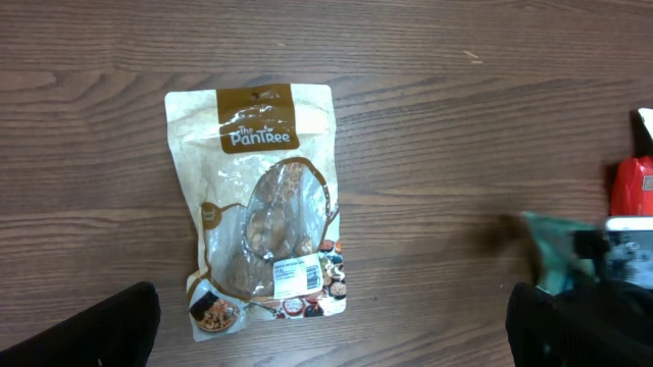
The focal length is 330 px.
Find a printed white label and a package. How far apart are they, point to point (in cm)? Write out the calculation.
Printed white label: at (298, 271), depth ≈ 31.5 cm
Package: at (252, 134), depth ≈ 29.6 cm
Gap across the image ≈ 13.4 cm
Depth gap = 31.5 − 29.6 = 1.9 cm
Total distance = √(gap across the image² + depth gap²) = √(13.4² + 1.9²) = 13.5 cm
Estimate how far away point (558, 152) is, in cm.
39.6
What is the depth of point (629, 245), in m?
0.22
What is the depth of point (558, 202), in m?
0.40
